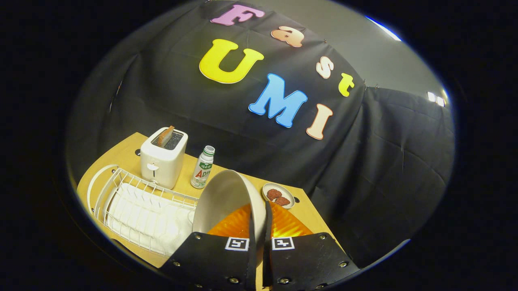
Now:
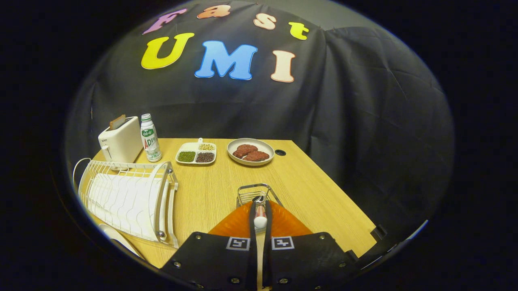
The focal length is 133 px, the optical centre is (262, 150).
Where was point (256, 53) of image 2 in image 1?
[304, 103]
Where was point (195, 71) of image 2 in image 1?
[249, 103]
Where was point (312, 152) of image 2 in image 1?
[312, 199]
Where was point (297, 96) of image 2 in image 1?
[319, 153]
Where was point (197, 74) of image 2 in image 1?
[250, 107]
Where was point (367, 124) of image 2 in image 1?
[363, 188]
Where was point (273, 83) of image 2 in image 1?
[305, 136]
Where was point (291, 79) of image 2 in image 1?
[320, 136]
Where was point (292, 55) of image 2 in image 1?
[331, 113]
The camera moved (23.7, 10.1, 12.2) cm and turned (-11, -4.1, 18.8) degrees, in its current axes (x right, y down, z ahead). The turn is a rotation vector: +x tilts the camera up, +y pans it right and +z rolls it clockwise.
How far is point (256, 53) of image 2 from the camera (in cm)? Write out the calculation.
In image 1: (304, 103)
Lens distortion: too large to triangulate
Estimated depth ≈ 63.7 cm
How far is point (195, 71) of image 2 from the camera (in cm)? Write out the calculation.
In image 1: (249, 103)
Lens distortion: too large to triangulate
Estimated depth ≈ 55.5 cm
